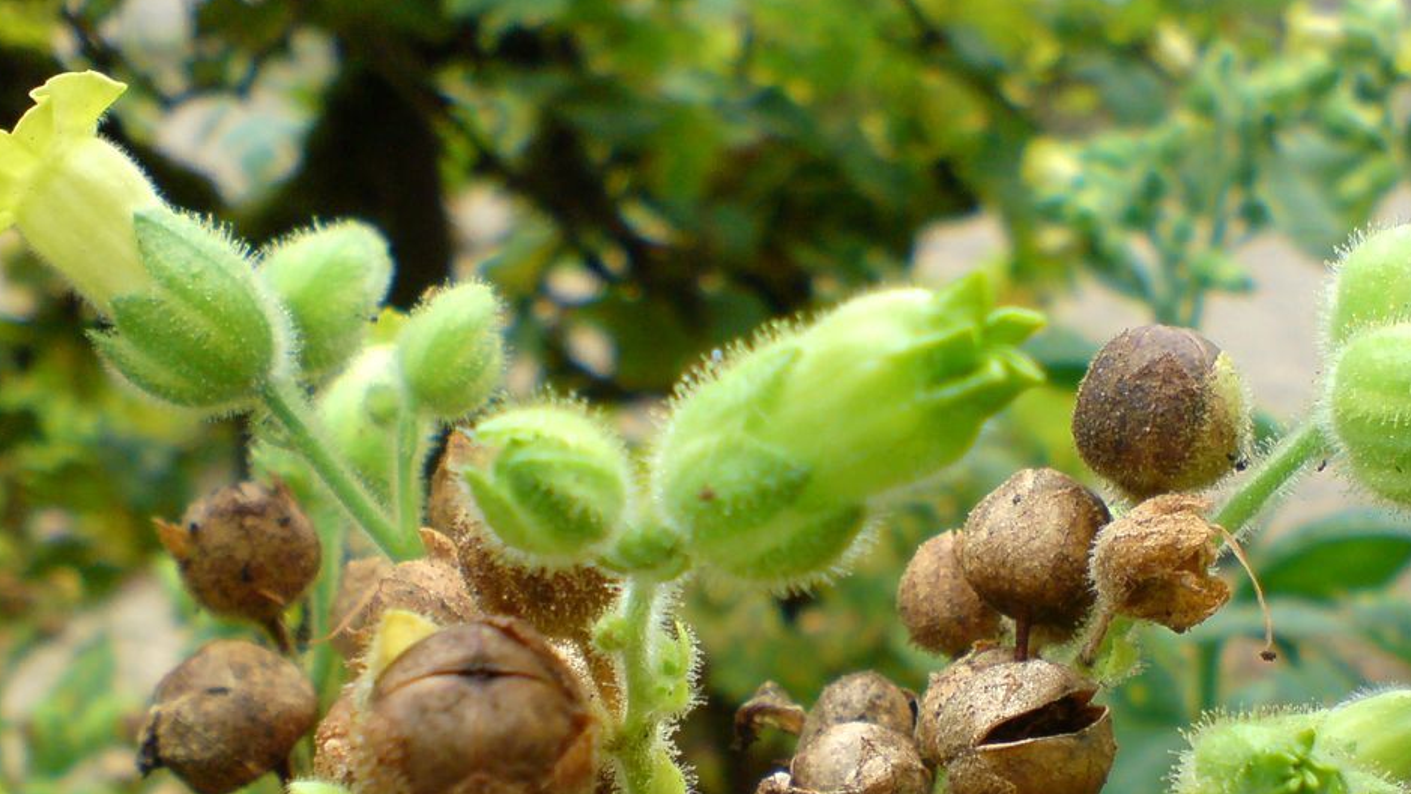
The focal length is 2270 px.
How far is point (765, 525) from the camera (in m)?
0.10
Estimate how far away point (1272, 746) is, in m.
0.11
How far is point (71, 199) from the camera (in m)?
0.12
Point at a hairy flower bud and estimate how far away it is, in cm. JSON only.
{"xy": [831, 424], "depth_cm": 9.7}
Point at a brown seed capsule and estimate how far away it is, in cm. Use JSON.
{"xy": [475, 749], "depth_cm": 9.1}
